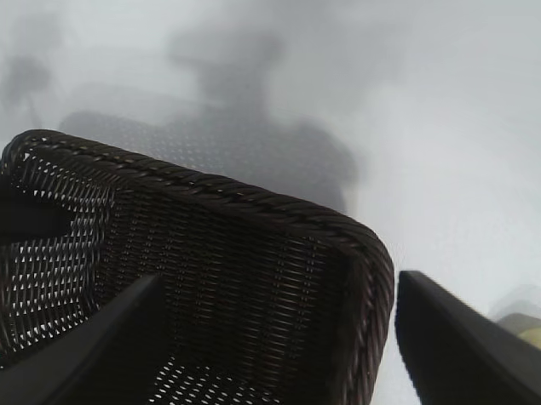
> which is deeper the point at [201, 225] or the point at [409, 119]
the point at [201, 225]
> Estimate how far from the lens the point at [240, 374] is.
345 millimeters
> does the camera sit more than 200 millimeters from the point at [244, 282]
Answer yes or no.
yes
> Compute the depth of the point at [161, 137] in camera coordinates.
377 millimeters
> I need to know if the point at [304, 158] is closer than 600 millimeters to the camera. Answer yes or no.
yes
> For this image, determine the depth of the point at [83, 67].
409 millimeters
